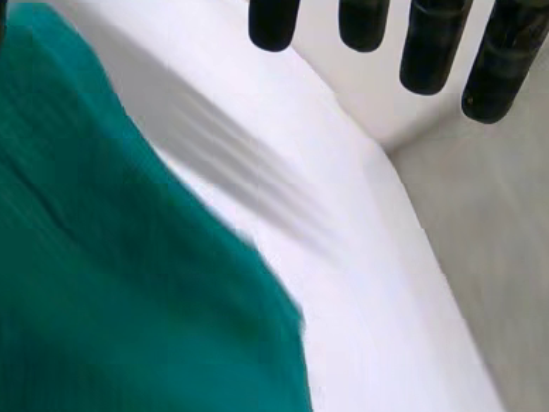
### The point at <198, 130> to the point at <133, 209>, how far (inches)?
around 6.3 inches

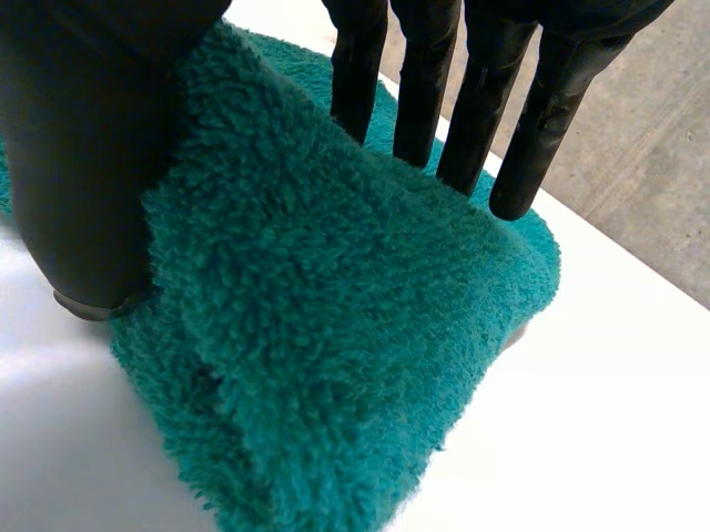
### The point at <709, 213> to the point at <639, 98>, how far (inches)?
around 6.6 inches

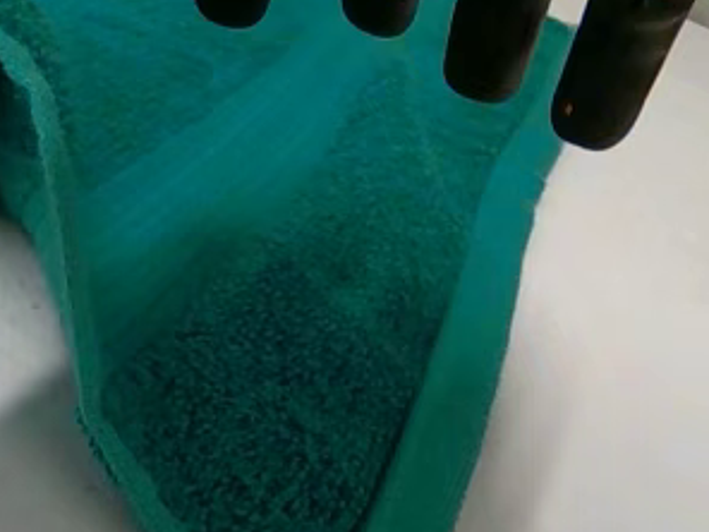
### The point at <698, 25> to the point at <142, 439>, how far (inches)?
around 23.0 inches

